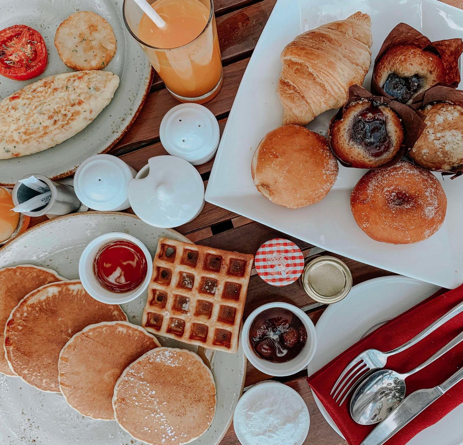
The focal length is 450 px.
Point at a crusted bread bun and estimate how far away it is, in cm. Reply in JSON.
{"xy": [398, 204], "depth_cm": 36.0}
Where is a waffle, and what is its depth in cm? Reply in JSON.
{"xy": [197, 294], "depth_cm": 41.4}
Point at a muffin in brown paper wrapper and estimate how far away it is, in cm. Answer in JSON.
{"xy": [398, 107], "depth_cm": 34.2}
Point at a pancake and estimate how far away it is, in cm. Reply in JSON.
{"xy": [50, 330], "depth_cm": 42.3}
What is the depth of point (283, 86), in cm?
36.8
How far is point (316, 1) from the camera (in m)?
0.38
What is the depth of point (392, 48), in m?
0.36
